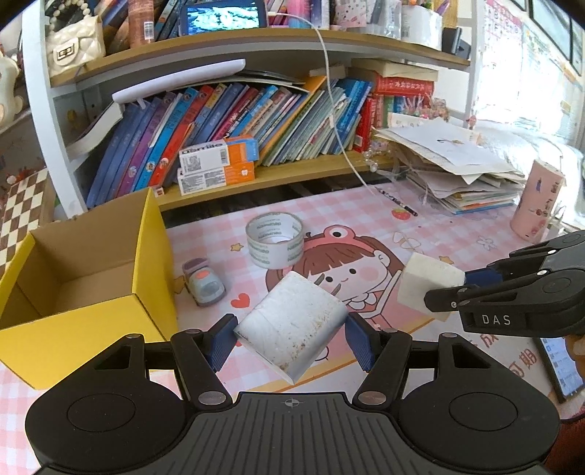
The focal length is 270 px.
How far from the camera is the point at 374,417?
0.052m

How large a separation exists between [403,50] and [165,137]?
1.787 ft

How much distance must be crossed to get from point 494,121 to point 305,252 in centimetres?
134.5

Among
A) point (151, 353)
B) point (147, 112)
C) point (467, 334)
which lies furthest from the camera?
point (147, 112)

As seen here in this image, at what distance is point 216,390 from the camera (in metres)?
0.063

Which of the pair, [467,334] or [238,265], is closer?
[467,334]

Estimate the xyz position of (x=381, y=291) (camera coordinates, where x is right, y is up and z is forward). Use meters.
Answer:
(0.115, -0.051, 0.342)

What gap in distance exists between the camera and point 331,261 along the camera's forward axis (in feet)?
1.278

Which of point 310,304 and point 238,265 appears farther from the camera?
point 238,265

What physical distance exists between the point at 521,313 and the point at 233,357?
263mm

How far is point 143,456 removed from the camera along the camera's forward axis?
0.119 feet

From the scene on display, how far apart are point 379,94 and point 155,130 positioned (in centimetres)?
53.1

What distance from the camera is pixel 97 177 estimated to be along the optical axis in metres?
0.431

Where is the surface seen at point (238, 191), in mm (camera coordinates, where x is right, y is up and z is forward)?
(-103, 115, 499)

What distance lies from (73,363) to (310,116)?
0.588m

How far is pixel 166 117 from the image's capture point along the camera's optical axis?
423mm

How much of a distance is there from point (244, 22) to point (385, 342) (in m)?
0.506

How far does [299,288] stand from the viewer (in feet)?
0.481

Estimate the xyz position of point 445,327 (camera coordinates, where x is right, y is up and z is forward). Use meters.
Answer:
(0.187, -0.092, 0.289)

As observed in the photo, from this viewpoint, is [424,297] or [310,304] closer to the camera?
[310,304]

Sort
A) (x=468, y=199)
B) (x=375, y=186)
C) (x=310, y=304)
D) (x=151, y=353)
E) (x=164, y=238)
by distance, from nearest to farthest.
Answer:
(x=151, y=353) → (x=310, y=304) → (x=164, y=238) → (x=468, y=199) → (x=375, y=186)

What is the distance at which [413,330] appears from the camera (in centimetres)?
29.0

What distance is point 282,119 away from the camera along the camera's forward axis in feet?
1.685
